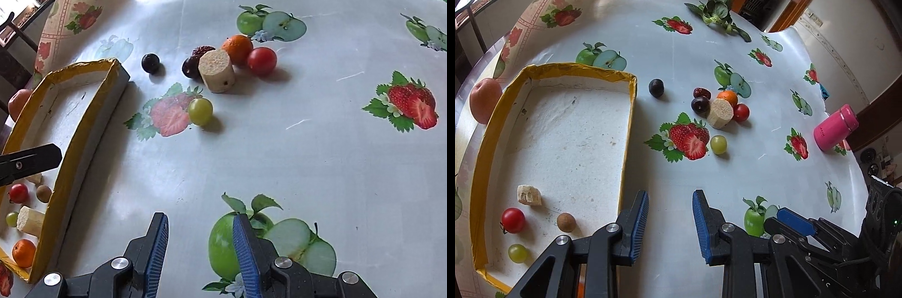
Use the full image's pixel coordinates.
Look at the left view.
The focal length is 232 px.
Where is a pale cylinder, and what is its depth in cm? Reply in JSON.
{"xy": [216, 71], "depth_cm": 21.5}
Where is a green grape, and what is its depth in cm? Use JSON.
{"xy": [200, 111], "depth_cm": 20.9}
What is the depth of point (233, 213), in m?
0.169
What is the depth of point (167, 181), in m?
0.206
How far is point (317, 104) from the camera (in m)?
0.187
